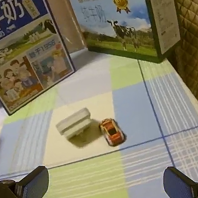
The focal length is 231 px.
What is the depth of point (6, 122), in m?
0.56
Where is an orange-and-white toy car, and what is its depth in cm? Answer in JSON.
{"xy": [112, 131], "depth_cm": 39.8}
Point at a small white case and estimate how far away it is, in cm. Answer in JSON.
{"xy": [74, 127], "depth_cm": 39.5}
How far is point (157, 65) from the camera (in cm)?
54.4
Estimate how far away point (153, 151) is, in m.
0.36
